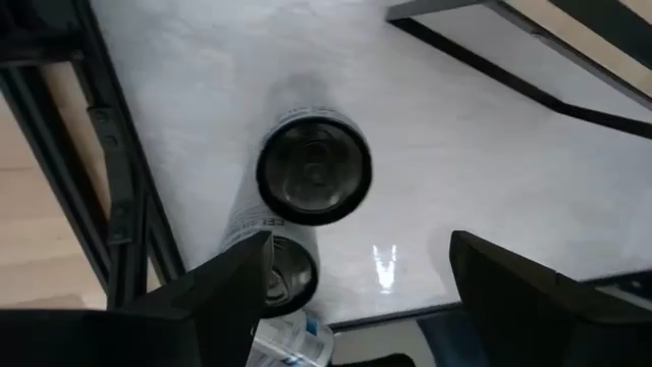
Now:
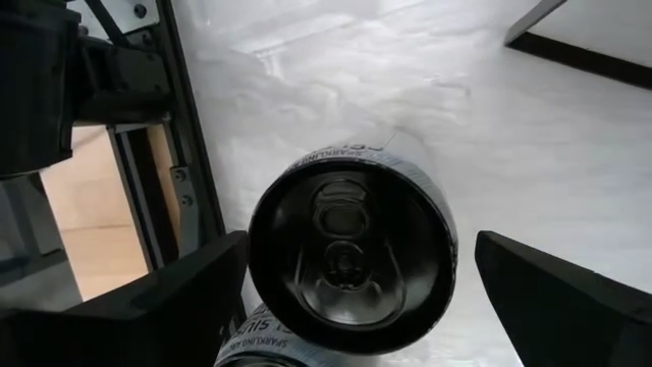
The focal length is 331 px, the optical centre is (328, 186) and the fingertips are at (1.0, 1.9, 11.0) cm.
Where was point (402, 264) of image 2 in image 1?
[344, 173]
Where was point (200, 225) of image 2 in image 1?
[129, 165]
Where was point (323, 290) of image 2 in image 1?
[301, 193]
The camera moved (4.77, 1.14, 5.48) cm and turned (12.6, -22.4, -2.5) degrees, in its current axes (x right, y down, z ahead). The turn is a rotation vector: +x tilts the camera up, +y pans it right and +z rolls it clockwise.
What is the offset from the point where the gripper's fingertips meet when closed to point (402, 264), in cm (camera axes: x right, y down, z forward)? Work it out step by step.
Match in image 1: (344, 173)
Lens distortion: small
Corrected for the turn = (344, 173) rotated by (-12.6, 22.4, 2.5) degrees = (485, 254)
Shift in x = 485 - 402 = 83 px
Pixels from centre = 485 - 328 = 157 px
Depth = (focal length * move right - pixels from centre * move ahead) / shift = (331 * 4.77 - 157 * 5.48) / 83 = (1578.87 - 860.36) / 83 = 718.51 / 83 = 8.7 cm
Right of the camera = (x - centre x) * depth / focal length = (402 - 328) * 8.7 / 331 = 1.9 cm
Down from the camera = (y - centre y) * depth / focal length = (264 - 186) * 8.7 / 331 = 2.1 cm
From the fingertips = (right, down, depth) - fingertips = (1.9, 2.1, 8.7) - (1.0, 1.9, 11.0) = (0.9, 0.2, -2.3) cm
Would the fingertips close on that exact spot? yes
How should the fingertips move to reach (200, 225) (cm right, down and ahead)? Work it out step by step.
Match in image 1: (129, 165)
Lens distortion: small
Corrected for the turn = (129, 165) rotated by (-12.6, 22.4, 2.5) degrees = (277, 232)
Shift in x = 277 - 200 = 77 px
Pixels from centre = 277 - 328 = -51 px
Depth = (focal length * move right - pixels from centre * move ahead) / shift = (331 * 4.77 - (-51) * 5.48) / 77 = (1578.87 - (-279.48)) / 77 = 1858.35 / 77 = 24.1 cm
Right of the camera = (x - centre x) * depth / focal length = (200 - 328) * 24.1 / 331 = -9.3 cm
Down from the camera = (y - centre y) * depth / focal length = (225 - 186) * 24.1 / 331 = 2.8 cm
From the fingertips = (right, down, depth) - fingertips = (-9.3, 2.8, 24.1) - (1.0, 1.9, 11.0) = (-10.3, 0.9, 13.1) cm
Would the fingertips close on that exact spot? no
